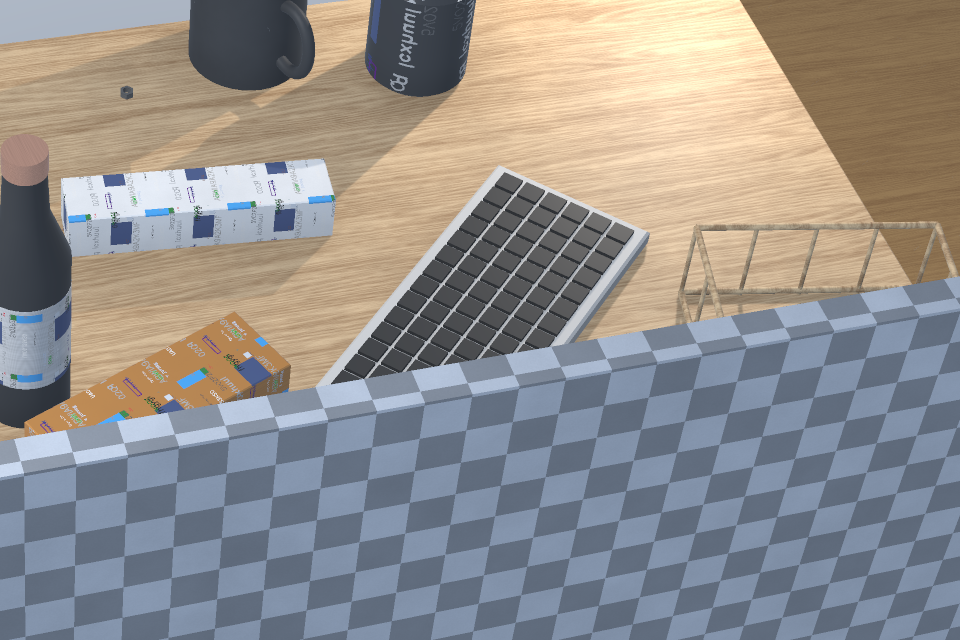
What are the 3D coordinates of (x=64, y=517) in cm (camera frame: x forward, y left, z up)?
(118.1, 18.3, -8.7)

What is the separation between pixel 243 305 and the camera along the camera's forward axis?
76.21 inches

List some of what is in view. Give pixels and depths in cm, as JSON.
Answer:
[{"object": "box", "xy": [197, 207], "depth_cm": 194.6}]

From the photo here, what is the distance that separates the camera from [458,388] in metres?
1.214

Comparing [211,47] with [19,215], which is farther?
[211,47]

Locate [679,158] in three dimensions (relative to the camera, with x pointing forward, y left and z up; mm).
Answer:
(2101, -156, 127)

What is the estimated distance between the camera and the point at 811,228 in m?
1.959

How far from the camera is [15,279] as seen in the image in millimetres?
1730

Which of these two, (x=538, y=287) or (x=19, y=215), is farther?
(x=538, y=287)

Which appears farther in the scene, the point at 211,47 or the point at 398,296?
the point at 211,47

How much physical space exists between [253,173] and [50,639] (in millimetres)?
781

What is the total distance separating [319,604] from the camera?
4.235ft

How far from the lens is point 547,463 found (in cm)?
126.9

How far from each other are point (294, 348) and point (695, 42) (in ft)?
1.613

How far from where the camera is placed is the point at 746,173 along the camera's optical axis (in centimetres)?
209.8

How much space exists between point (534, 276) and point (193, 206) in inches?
10.00

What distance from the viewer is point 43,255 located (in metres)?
1.728

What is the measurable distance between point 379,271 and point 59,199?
244 mm
